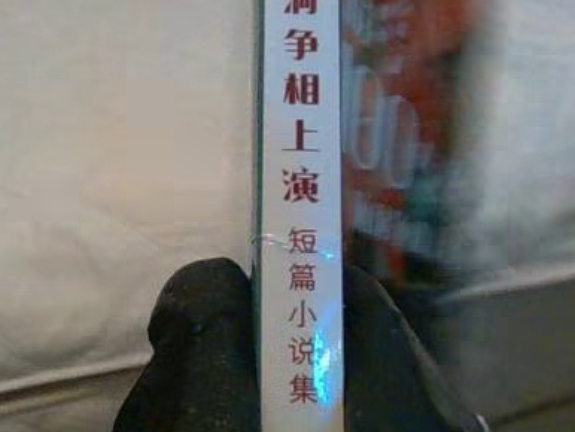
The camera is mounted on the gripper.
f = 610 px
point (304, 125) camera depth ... 7.5 centimetres
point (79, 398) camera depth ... 42.3 centimetres
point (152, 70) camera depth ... 56.6 centimetres
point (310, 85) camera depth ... 7.7 centimetres
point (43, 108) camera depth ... 52.7 centimetres
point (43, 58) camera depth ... 59.7 centimetres
